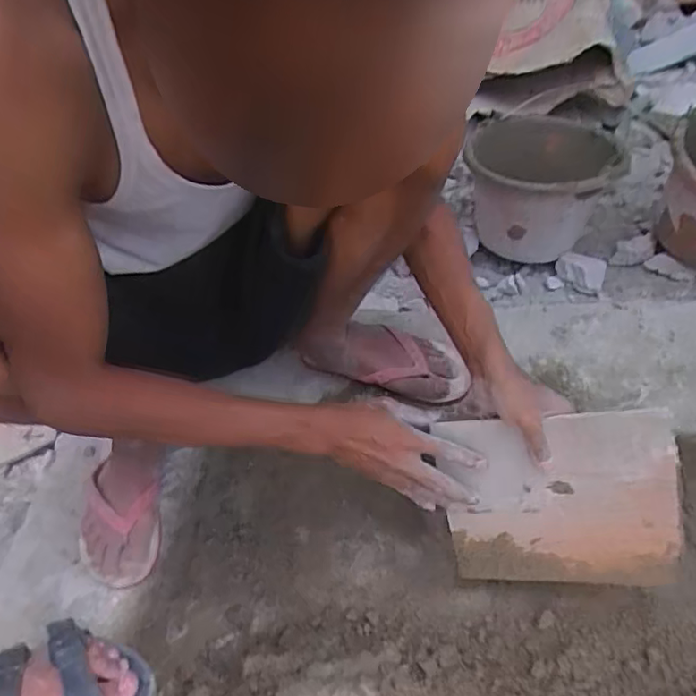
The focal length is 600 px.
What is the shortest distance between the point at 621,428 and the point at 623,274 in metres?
0.482

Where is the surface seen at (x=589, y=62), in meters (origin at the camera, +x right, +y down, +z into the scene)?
(0.477, -0.565, 1.177)

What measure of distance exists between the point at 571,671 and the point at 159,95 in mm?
684

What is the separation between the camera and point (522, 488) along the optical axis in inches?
25.39

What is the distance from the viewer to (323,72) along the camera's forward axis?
30.3 centimetres

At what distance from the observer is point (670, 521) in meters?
0.597

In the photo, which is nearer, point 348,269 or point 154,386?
point 154,386

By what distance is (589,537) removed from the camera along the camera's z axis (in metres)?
0.637

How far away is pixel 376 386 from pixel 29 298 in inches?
17.45

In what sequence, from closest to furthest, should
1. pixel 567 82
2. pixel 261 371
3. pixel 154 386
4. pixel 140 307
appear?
1. pixel 154 386
2. pixel 140 307
3. pixel 261 371
4. pixel 567 82

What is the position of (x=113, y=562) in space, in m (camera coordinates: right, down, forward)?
(-0.273, 0.249, 0.690)

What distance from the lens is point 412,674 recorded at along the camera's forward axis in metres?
0.643

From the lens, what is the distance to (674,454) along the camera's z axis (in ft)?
1.905

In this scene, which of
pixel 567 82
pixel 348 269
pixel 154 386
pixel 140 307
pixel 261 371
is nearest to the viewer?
pixel 154 386

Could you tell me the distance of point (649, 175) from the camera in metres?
1.152

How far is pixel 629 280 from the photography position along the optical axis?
957 millimetres

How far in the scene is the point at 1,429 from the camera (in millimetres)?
1002

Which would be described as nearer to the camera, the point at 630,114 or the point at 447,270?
the point at 447,270

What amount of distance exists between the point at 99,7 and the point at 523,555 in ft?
2.114

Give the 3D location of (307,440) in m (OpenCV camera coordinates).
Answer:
(-0.042, 0.096, 0.618)

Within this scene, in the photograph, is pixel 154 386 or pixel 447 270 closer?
pixel 154 386

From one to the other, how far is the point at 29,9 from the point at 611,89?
117.0 cm

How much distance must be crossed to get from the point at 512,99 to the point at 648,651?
99.7 centimetres
